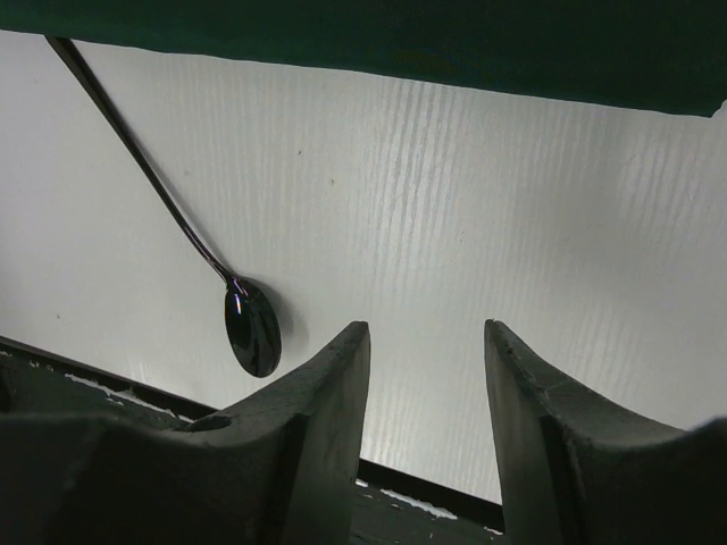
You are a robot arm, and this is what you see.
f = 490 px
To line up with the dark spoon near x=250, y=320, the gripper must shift left.
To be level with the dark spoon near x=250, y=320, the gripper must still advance 6.3 cm.
